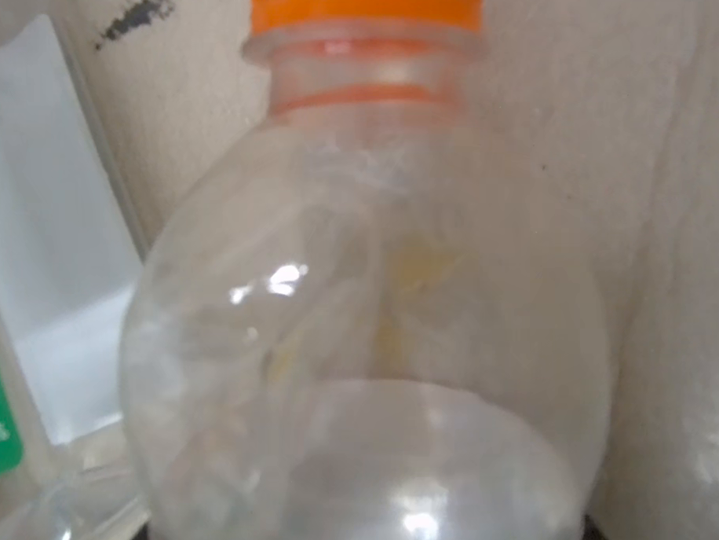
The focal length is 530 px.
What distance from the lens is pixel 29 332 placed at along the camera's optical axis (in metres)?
0.095

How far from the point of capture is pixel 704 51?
8.2cm

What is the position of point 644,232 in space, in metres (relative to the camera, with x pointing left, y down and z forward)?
(-0.049, -0.006, 0.090)

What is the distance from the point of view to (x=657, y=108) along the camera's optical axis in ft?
0.281

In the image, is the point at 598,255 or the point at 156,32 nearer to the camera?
the point at 598,255

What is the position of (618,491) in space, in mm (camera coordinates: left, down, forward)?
(-47, 37, 99)

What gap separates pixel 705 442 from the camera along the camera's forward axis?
0.093m

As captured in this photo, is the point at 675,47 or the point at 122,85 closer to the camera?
the point at 675,47

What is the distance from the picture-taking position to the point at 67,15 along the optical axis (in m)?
0.126

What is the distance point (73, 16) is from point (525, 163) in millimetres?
112

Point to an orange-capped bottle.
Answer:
[364, 322]

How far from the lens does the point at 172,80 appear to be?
118 mm

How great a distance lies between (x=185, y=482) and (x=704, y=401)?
0.275 feet

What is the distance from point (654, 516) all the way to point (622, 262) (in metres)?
0.043

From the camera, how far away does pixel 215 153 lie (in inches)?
4.62

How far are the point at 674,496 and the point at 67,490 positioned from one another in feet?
0.344

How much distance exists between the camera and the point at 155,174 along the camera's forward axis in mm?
124

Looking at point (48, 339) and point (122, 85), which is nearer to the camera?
point (48, 339)
